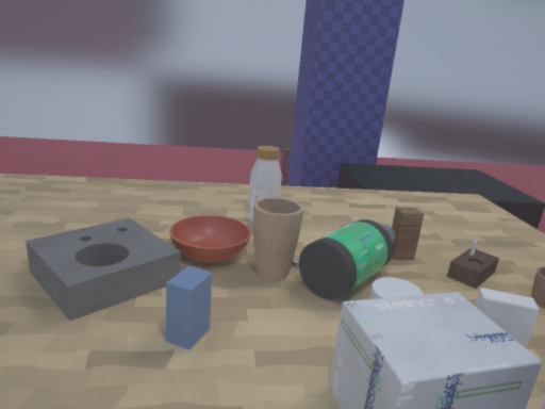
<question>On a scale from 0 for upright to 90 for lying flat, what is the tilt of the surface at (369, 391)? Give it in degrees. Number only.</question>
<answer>0</answer>
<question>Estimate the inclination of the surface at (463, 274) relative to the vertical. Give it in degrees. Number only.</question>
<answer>0</answer>
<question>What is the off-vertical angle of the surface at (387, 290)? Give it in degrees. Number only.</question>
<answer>90</answer>
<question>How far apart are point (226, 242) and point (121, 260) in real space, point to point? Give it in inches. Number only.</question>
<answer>5.4</answer>
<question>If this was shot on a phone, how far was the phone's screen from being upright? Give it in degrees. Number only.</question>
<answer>20</answer>
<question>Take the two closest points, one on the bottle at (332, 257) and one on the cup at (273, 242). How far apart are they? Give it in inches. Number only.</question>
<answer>0.4</answer>
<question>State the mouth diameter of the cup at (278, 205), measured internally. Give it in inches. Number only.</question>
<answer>1.8</answer>
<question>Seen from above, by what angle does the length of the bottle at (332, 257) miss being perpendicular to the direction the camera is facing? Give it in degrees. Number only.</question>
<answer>49</answer>
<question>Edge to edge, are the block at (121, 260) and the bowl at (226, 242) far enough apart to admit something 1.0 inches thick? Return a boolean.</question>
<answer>false</answer>
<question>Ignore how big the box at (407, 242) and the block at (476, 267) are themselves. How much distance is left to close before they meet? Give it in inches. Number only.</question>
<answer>1.9</answer>
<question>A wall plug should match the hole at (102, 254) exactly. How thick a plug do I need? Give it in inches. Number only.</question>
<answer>2.0</answer>
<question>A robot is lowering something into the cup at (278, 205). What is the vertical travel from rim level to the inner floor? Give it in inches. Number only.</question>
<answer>3.2</answer>
